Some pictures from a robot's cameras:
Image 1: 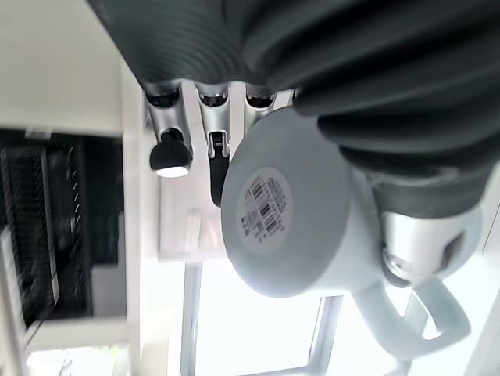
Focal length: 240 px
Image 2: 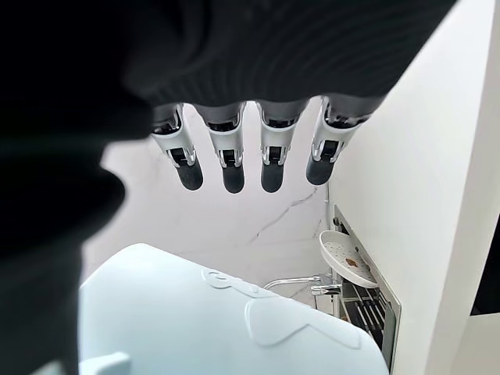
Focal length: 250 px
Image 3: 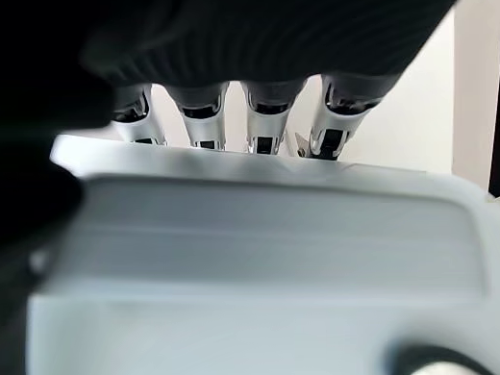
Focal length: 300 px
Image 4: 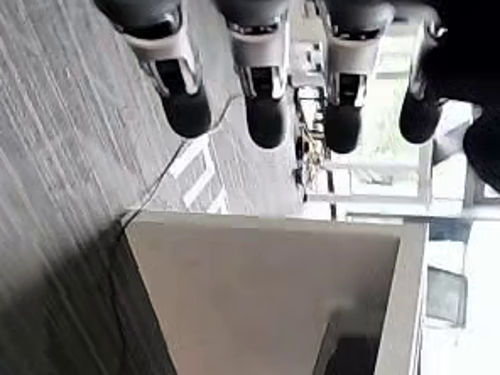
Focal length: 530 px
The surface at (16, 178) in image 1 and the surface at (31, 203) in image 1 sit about 8.0 centimeters from each other.
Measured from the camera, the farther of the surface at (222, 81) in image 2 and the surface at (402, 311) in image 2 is the surface at (402, 311) in image 2.
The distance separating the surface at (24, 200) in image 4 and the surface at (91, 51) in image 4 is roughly 35.2 centimeters.
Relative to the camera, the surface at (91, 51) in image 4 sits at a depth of 119.0 centimeters.
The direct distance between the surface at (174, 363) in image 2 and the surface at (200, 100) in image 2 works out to 10.1 centimeters.
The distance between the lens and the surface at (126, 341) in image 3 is 7.3 centimeters.
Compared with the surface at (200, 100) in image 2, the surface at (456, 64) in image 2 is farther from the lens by 17.5 centimeters.
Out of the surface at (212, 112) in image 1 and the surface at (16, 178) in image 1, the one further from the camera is the surface at (16, 178) in image 1.
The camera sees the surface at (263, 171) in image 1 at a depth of 10.9 centimeters.
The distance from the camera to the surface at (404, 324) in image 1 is 10.2 centimeters.
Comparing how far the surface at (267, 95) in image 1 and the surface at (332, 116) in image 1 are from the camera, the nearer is the surface at (332, 116) in image 1.
